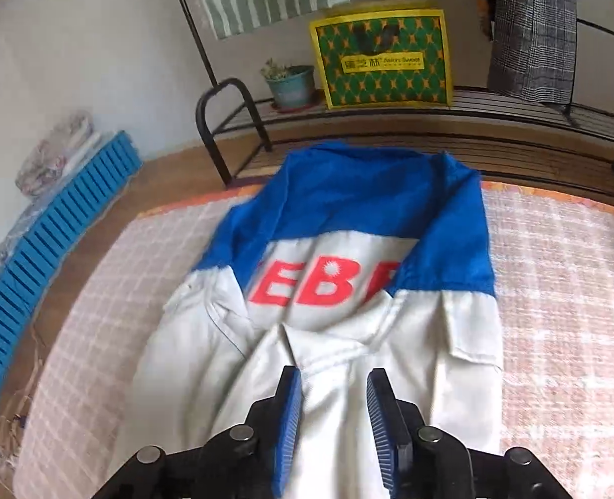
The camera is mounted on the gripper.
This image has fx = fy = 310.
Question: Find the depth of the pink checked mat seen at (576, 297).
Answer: ~0.184 m

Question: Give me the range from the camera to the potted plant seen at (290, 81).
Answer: ~0.835 m

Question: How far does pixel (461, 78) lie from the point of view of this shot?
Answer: ~0.838 m

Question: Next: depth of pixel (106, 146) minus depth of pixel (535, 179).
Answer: ~0.812 m

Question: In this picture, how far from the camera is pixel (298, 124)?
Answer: ~1.315 m

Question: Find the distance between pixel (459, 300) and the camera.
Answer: ~0.185 m

